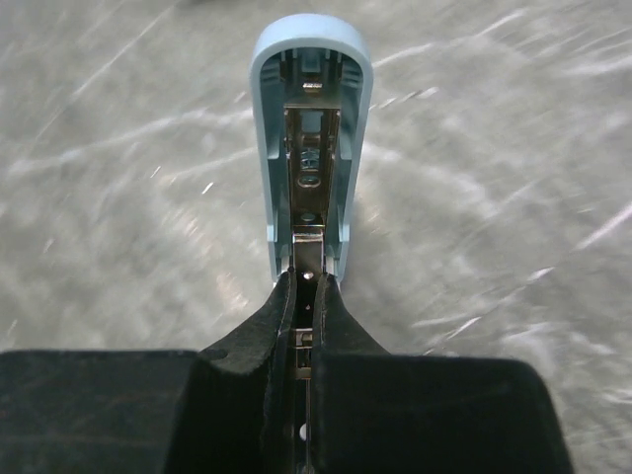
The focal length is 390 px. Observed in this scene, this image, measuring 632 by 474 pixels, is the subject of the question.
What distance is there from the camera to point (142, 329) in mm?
190

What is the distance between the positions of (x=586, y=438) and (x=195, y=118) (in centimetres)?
23.7

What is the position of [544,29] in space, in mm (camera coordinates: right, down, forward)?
(109, -102, 190)

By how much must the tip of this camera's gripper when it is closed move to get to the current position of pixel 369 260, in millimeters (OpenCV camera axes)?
(27, -7, 35)

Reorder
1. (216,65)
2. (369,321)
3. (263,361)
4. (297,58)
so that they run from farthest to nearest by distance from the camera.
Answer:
(216,65), (369,321), (297,58), (263,361)

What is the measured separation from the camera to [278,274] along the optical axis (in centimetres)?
14.8

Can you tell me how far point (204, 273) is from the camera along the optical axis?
7.49 inches

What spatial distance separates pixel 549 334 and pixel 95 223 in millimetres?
226

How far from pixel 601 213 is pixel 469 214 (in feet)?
0.197

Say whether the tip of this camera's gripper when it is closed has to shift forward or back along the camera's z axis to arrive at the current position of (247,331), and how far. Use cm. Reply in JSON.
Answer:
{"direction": "back", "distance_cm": 6.0}

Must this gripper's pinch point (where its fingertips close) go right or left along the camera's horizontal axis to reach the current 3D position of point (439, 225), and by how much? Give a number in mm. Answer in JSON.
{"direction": "right", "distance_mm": 60}

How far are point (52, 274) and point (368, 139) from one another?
17.4 centimetres

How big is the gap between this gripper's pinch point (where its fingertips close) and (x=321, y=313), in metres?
0.048

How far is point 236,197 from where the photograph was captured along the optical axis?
0.193m

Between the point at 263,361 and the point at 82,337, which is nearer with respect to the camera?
the point at 263,361

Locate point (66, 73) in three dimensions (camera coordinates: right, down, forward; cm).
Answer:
(-14.0, -8.8, 21.0)

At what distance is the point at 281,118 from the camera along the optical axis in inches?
3.99

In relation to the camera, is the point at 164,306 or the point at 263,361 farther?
the point at 164,306

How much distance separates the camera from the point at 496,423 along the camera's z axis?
1.19 inches

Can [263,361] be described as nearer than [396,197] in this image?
Yes

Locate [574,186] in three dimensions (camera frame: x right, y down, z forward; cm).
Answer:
(11.7, -2.3, 18.0)

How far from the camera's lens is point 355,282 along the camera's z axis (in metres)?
0.183

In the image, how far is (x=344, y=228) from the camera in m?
0.135

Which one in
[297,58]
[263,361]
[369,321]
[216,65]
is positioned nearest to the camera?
[263,361]

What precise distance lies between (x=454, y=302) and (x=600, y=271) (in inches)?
2.65

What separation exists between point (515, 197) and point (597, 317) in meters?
0.064

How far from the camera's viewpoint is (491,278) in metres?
0.179
